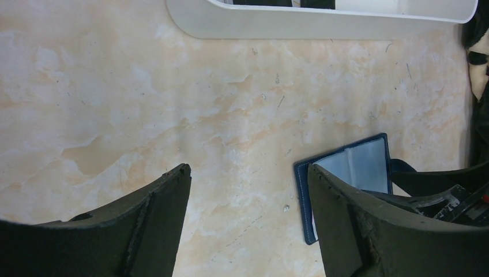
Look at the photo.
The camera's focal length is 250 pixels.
Seen from the wrist camera, the card holder at (x=363, y=167) is offset from the fingertips by 14.8 centimeters to the right.
